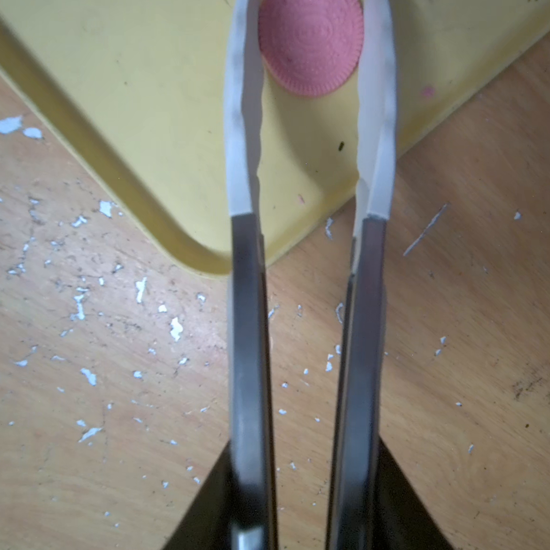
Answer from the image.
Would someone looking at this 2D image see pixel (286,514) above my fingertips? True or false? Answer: False.
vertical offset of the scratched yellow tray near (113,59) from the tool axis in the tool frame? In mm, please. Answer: You'd move 101mm up.
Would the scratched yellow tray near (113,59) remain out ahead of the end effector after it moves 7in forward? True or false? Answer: false
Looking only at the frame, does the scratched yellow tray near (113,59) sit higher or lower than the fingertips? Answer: In the frame, the scratched yellow tray near (113,59) appears higher than the fingertips.
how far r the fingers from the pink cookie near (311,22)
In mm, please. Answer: I estimate 145mm.
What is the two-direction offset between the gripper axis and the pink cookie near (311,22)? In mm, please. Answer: You'd move 4mm right and 114mm up.
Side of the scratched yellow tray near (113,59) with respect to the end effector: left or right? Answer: Left, I think.
